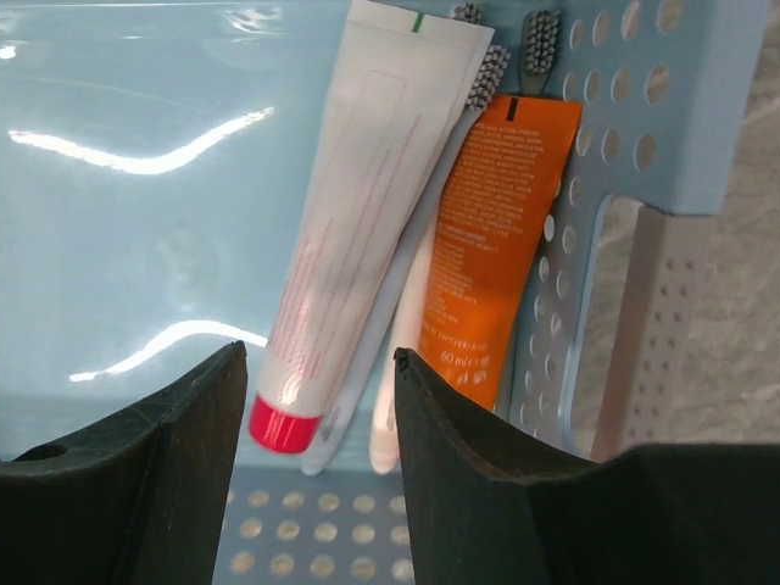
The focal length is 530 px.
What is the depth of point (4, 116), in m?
0.195
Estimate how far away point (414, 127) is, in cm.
16.8
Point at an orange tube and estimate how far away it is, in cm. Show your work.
Position in the image: (505, 177)
Edge pixels: (438, 227), (532, 255)
Span in pixels = √((532 − 438)² + (255 − 227)²) = 98 px
True span ≈ 3.4 cm
Distance = focal length × true span / span in pixels = 530 × 3.4 / 98 = 18.4 cm
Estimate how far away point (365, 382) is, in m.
0.216
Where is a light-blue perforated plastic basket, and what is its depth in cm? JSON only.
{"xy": [63, 145], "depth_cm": 19.8}
